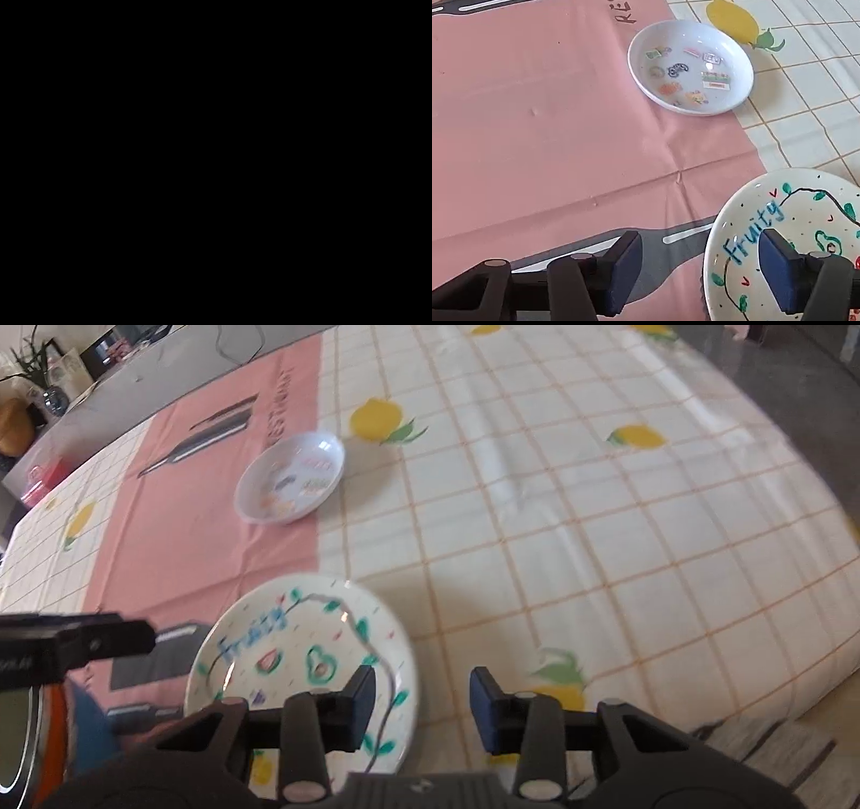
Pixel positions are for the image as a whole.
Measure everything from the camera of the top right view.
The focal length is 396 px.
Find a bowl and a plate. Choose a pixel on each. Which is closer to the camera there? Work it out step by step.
Bowl: pixel (692, 74), depth ~ 31.0 cm
Plate: pixel (804, 215), depth ~ 25.3 cm
Comparison: 25.3 < 31.0
Closer to the camera: plate
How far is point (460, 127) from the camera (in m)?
0.24
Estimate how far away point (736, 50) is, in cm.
32.4
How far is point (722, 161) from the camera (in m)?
0.28
